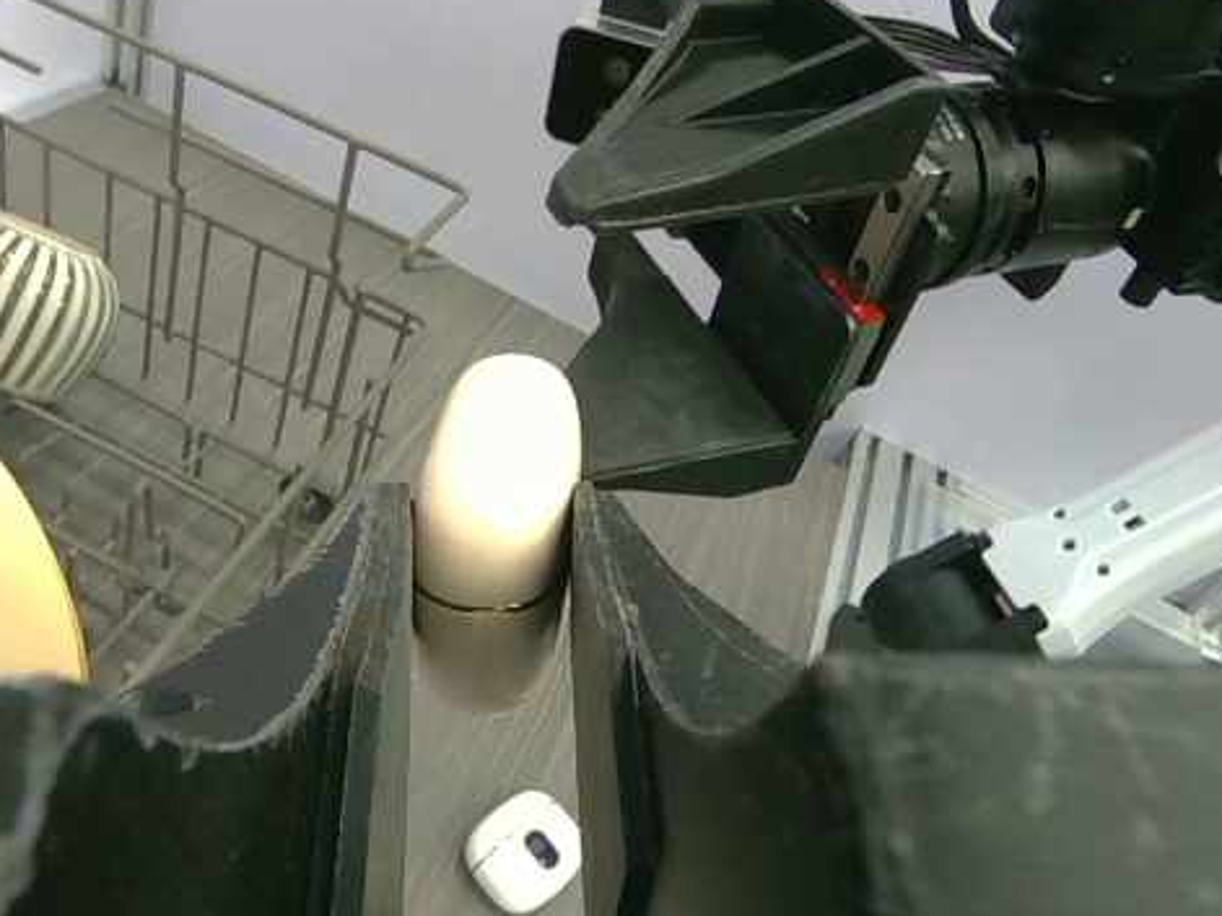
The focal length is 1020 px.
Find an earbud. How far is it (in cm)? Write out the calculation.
Pixel: (504, 458)
Edge pixels: (469, 706), (515, 356)
Size in the image = √((515 - 469)² + (706 - 356)²) = 353 px
Physical size ≈ 5.1 cm
Depth = focal length · physical size / size in the image = 1020 · 5.1 / 353 = 14.7 cm
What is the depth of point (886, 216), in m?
0.23
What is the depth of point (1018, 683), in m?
0.03
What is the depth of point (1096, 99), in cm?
28.3
